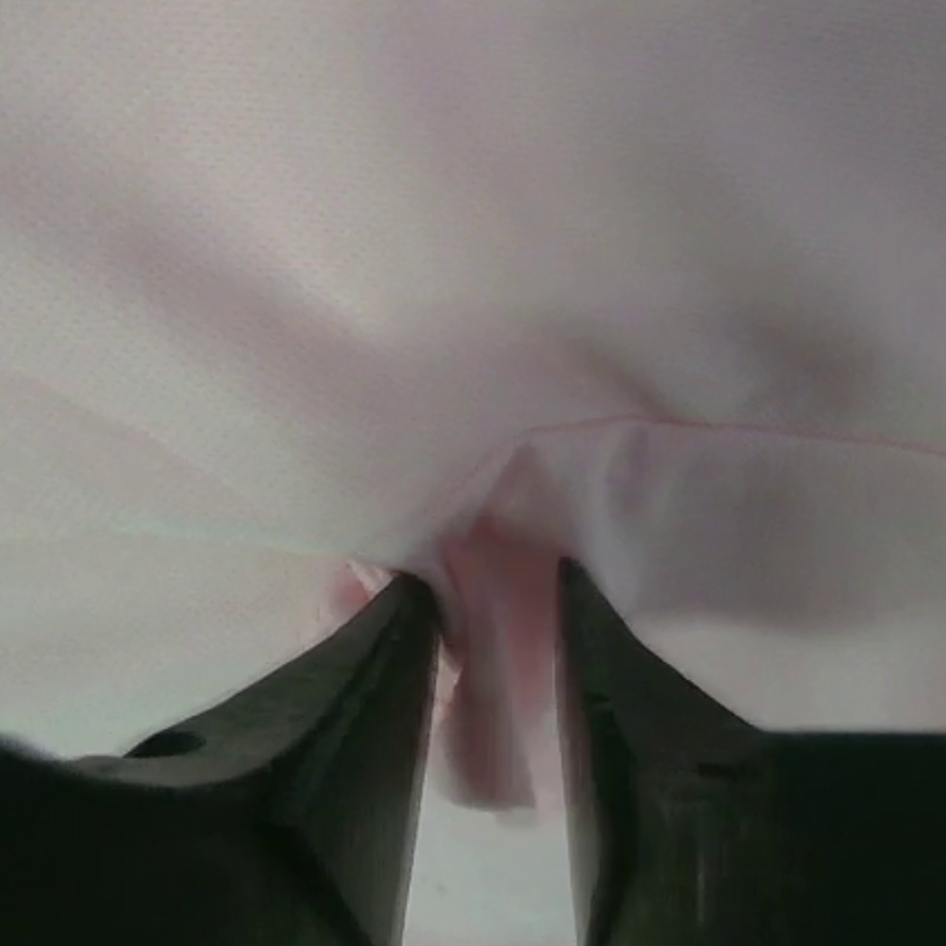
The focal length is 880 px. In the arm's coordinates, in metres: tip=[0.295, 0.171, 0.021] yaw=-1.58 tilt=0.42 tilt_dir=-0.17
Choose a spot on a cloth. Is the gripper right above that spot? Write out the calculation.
Cloth: pixel (768, 282)
Where the gripper would land: (493, 571)
Error right in the picture ≈ 0.045 m
Error up in the picture ≈ 0.048 m
Picture right, in the arm's axes = (cos(yaw), sin(yaw)) = (cos(-1.58), sin(-1.58)) = (-0.009, -1.000)
Picture up, in the arm's axes = (-sin(yaw), cos(yaw)) = (1.000, -0.009)
Move = error right × picture right + error up × picture up = 0.045 × (-0.009, -1.000) + 0.048 × (1.000, -0.009) = (0.048, -0.045) m
Goal = tip + move = (0.295, 0.171) + (0.048, -0.045) = (0.343, 0.126) m
Length of the move = √(0.048² + (-0.045)²) = 0.066 m
Lined up (within 0.02 m)? 0.066 ≥ 0.02, so no
